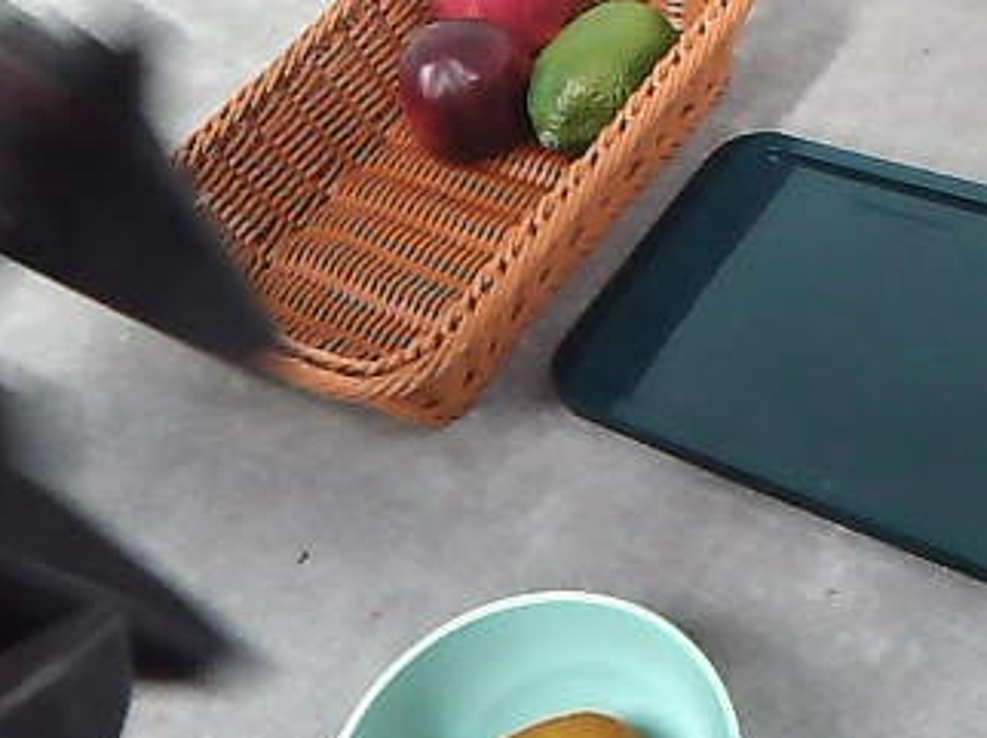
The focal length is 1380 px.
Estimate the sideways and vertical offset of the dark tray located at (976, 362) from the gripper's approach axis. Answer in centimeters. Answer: right by 12 cm and down by 13 cm
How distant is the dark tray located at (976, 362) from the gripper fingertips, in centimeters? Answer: around 40 cm
